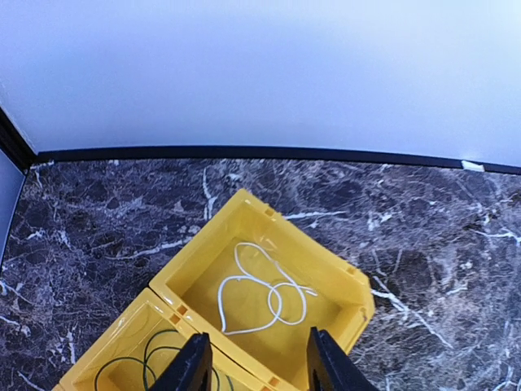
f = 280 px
Prompt: What advance is still needed to bring the fingertips level with the yellow bin seen at (272, 353)?
Response: 4.1 inches.

Prompt: Aligning with the yellow bin seen at (272, 353). Lateral correction? Vertical correction?
Response: Right: 0.6 inches; down: 6.3 inches.

